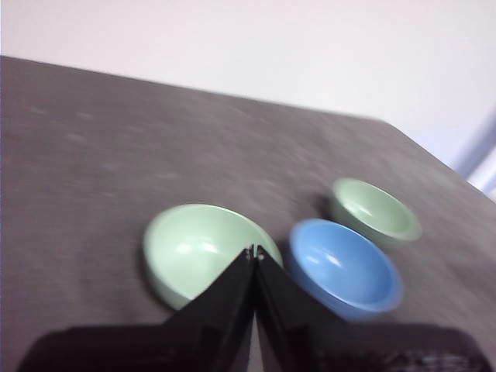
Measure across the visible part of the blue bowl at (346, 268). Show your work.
Real size ≈ 13.5 cm
Edges: (291, 232), (393, 307)
Apparent size = √((393 - 291)² + (307 - 232)²) = 127 px
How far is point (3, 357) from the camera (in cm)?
26.3
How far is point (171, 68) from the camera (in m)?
0.781
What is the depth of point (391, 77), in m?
1.040
